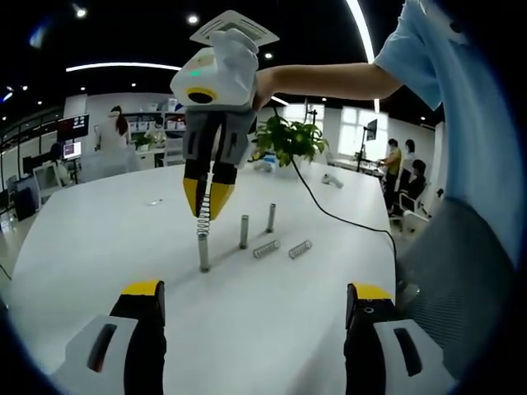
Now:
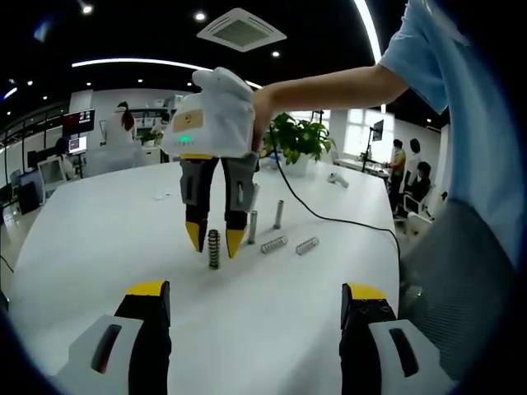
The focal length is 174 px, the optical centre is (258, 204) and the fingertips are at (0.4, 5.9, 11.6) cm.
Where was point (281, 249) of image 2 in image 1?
[274, 253]
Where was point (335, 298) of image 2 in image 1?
[335, 300]
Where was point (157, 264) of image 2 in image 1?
[151, 268]
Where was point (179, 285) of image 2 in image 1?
[173, 288]
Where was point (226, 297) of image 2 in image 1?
[219, 300]
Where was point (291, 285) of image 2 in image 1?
[285, 290]
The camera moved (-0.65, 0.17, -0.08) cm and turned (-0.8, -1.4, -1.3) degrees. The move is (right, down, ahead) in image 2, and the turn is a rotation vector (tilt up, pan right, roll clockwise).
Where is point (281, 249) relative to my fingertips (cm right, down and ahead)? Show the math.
Same point in image 1: (274, 253)
Lens distortion: small
With the camera's turn undone = (274, 253) rotated by (0.8, 1.4, 1.3) degrees = (277, 251)
Parallax in x = 277 - 281 = -4 px, too small to triangulate
Depth ≈ 28.7 cm
Right of the camera ≈ 3.9 cm
Down from the camera ≈ 7.7 cm
Offset = (right, down, depth) - fingertips = (3.9, 7.7, 28.7) - (0.4, 5.9, 11.6) = (3.5, 1.8, 17.1) cm
If I closed now, would that point be between the fingertips? no
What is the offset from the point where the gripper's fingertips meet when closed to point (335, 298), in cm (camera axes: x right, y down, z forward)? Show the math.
Same point in image 1: (335, 300)
Lens distortion: too large to triangulate
Depth ≈ 18.8 cm
Right of the camera ≈ 10.1 cm
Down from the camera ≈ 12.3 cm
Offset = (right, down, depth) - fingertips = (10.1, 12.3, 18.8) - (0.4, 5.9, 11.6) = (9.7, 6.4, 7.2) cm
If I closed now, would that point be between the fingertips? no
